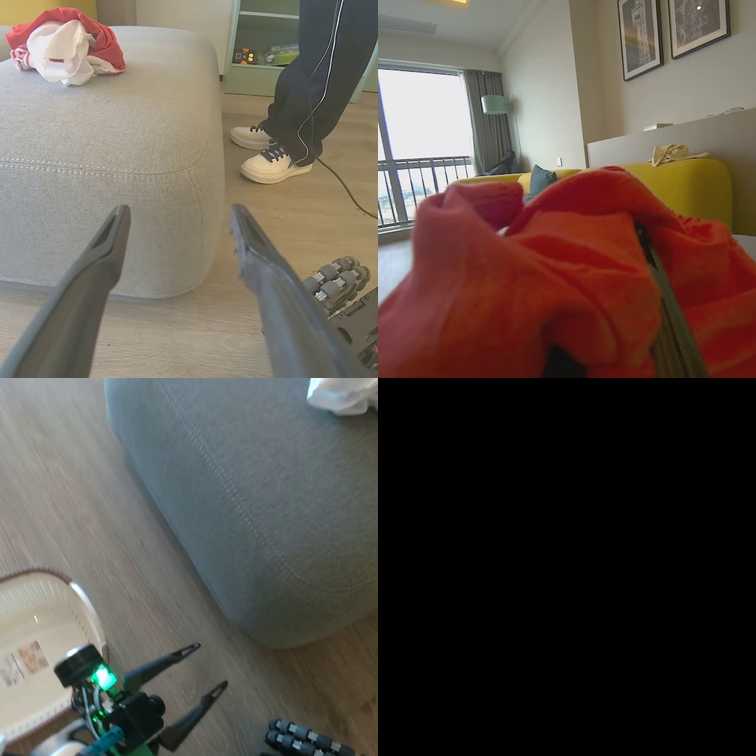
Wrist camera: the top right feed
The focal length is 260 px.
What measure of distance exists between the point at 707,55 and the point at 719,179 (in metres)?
0.832

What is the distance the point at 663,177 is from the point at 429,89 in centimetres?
318.7

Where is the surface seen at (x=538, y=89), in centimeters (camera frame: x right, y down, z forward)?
(-26.3, -95.2, 259.0)

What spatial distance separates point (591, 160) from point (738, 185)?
1.160 meters

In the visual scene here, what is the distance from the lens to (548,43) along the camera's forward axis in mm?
2306

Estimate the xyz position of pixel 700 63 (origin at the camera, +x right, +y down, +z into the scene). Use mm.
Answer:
(751, -724, 1349)

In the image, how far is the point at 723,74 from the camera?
123.4 centimetres

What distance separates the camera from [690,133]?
1142mm

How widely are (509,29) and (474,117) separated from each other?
3.466 feet

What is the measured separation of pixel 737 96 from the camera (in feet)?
3.882

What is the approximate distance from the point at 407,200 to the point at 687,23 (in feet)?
10.724

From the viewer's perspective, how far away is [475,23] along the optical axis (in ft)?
9.224

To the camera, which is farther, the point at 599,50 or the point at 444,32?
the point at 444,32

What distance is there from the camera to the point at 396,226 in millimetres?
3202

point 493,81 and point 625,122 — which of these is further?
point 493,81

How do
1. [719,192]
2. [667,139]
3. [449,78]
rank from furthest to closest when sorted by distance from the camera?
[449,78] > [667,139] > [719,192]

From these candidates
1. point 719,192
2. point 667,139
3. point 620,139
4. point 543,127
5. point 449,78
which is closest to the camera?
point 719,192

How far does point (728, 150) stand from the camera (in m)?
0.973

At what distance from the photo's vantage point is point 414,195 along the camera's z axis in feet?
10.861

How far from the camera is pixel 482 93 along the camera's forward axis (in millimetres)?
3360

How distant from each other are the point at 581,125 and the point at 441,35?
6.818 ft

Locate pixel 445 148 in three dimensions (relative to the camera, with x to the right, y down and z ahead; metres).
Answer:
(-1.402, -0.477, 3.409)

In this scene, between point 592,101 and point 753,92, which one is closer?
point 753,92
